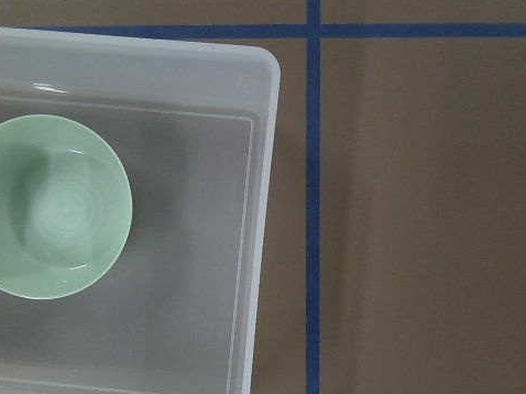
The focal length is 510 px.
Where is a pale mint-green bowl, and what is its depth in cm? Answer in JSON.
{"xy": [42, 205], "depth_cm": 37.4}
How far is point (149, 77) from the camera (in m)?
0.32
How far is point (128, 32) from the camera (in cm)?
37.5
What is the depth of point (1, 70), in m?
0.34
